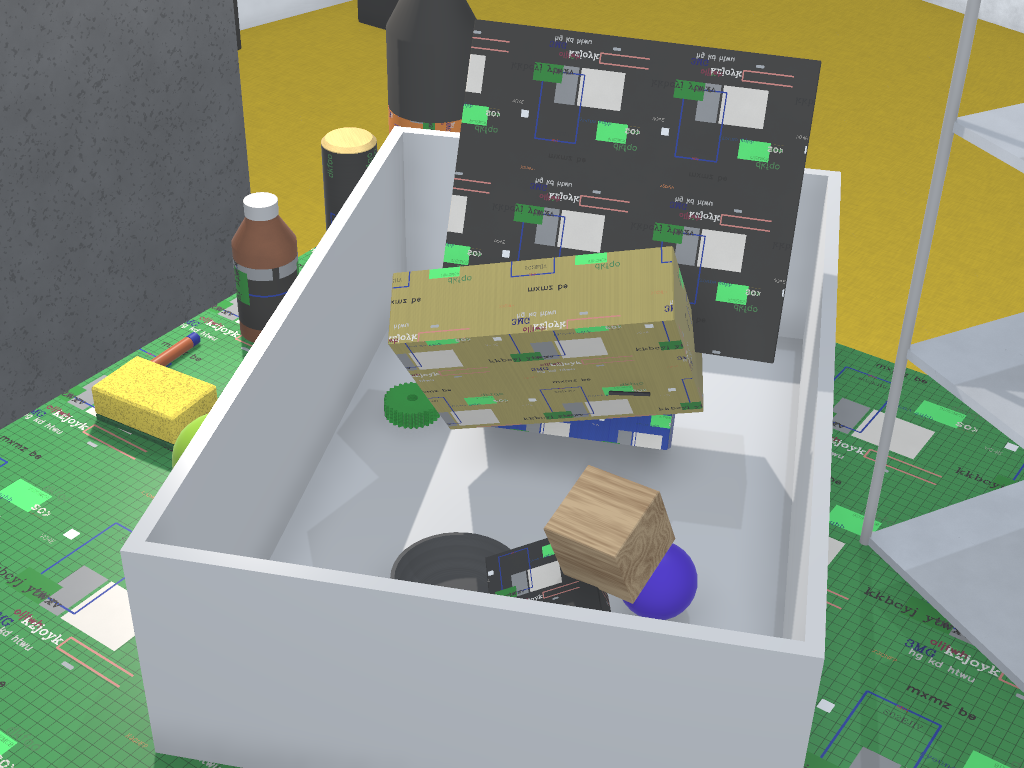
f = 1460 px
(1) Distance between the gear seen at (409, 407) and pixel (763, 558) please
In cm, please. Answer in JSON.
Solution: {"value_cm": 32.3}
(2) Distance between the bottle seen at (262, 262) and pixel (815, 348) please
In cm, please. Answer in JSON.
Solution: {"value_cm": 49.3}
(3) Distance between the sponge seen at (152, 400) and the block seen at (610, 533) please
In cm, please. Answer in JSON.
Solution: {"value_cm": 46.2}
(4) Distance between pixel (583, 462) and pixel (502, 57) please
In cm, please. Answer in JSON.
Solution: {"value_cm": 33.1}
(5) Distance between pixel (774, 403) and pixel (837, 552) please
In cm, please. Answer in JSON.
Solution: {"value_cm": 19.3}
